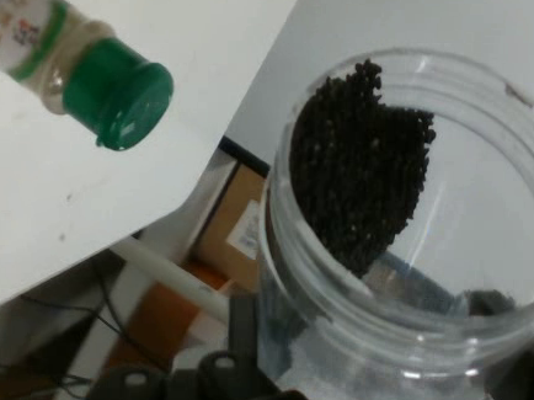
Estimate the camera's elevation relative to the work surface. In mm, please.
197 mm.

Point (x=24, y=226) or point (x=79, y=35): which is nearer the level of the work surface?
Point (x=24, y=226).

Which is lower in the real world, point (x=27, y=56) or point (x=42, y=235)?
Point (x=42, y=235).

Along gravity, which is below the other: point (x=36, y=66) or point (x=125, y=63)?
Point (x=36, y=66).

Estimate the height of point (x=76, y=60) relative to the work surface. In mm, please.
78 mm.

